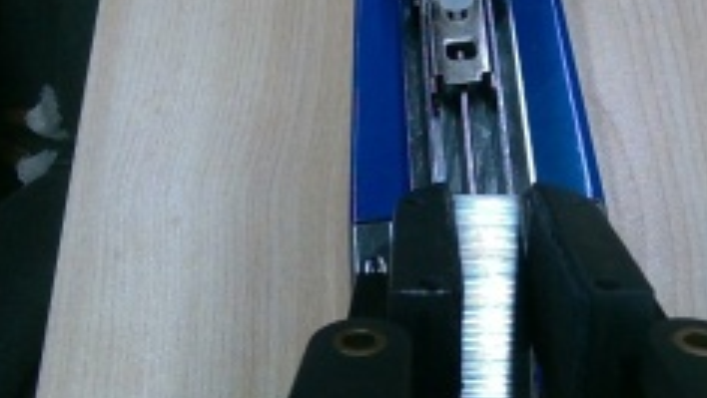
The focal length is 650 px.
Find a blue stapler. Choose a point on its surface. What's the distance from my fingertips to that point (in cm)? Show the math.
Where the fingertips would meet: pixel (484, 235), depth ≈ 11.2 cm
Blue stapler: pixel (471, 124), depth ≈ 13.3 cm
Forward = object depth - fingertip depth = 13.3 - 11.2 = 2.1 cm
Right of the fingertips ≈ -0.1 cm
Down from the fingertips ≈ -2.1 cm
Distance = √(forward² + right² + down²) = √(2.1² + (-0.1)² + (-2.1)²) = 3.0 cm
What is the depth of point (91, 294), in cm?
15.8
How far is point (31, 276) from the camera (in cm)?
23.3
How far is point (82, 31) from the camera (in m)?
0.26
